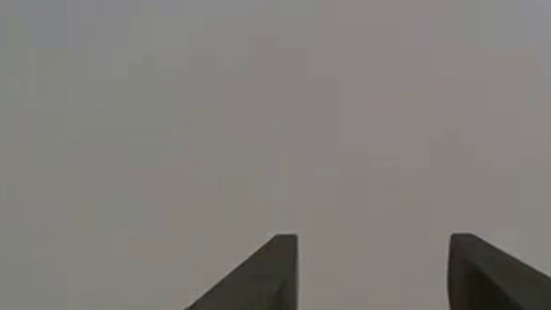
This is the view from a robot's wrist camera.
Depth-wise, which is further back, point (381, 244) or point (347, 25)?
Point (347, 25).
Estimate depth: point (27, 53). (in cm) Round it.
Approximately 21 cm.
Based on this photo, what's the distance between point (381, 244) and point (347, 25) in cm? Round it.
Approximately 8 cm.
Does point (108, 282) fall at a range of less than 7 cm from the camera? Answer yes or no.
No.
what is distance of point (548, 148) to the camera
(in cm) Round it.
Approximately 18 cm.
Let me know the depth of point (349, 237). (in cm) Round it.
Approximately 17 cm.
